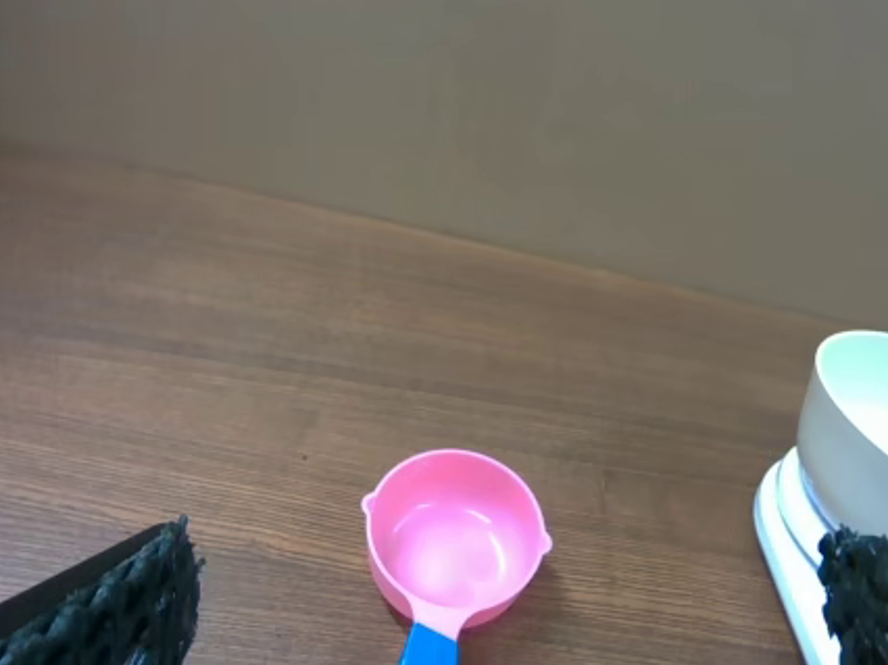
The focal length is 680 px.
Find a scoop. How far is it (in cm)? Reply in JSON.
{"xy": [457, 538], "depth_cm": 30.6}
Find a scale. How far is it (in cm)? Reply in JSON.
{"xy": [797, 524], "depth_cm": 33.6}
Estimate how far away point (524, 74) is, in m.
0.556
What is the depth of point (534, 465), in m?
0.373
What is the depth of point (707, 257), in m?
0.632
